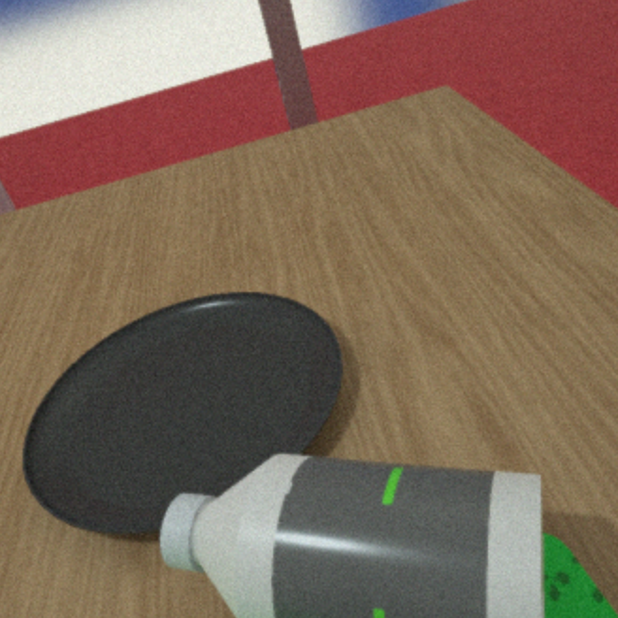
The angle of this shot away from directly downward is 55 deg.
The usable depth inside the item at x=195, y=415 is 1.3 cm.
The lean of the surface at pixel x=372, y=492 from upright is 84 deg.
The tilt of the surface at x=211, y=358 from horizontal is 0 deg.
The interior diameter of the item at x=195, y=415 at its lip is 19.2 cm.
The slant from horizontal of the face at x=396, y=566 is 34 deg.
